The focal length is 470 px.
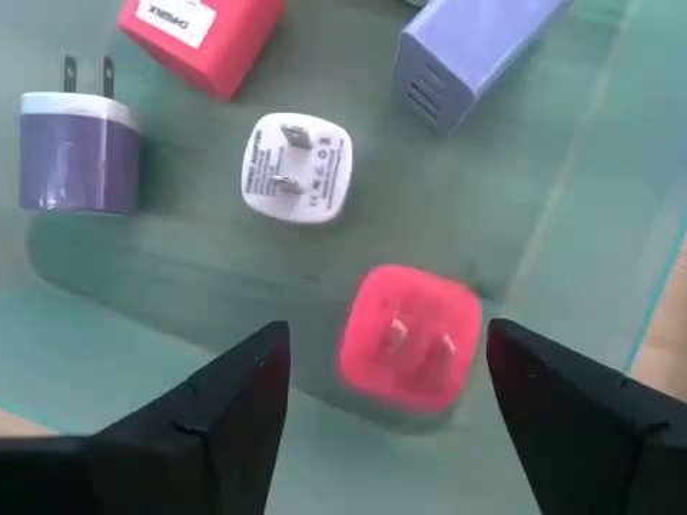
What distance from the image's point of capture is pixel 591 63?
160mm

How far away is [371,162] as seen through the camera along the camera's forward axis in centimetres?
16.2

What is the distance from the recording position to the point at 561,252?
16.0 centimetres

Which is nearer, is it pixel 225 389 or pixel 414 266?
pixel 225 389

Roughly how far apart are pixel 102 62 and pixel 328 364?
13.3 cm

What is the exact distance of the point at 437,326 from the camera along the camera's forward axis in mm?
146

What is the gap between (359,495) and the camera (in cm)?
16.2

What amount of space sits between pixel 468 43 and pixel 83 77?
0.133 meters

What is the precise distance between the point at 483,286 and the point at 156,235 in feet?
0.379

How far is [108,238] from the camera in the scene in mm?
164

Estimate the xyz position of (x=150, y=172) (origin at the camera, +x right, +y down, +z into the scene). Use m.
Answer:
(-0.068, -0.030, 0.164)

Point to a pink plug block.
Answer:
(410, 344)

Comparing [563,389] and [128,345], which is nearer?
[563,389]

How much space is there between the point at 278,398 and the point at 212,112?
112 mm

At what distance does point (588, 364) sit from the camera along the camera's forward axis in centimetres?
8.0

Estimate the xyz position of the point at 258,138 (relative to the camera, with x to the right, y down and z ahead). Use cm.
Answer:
(-2.3, -3.3, 12.9)

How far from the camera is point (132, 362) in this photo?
0.536ft

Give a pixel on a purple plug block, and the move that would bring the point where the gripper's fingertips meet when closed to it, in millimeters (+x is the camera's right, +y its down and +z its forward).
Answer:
[79,150], offset (-90, -50, 27)
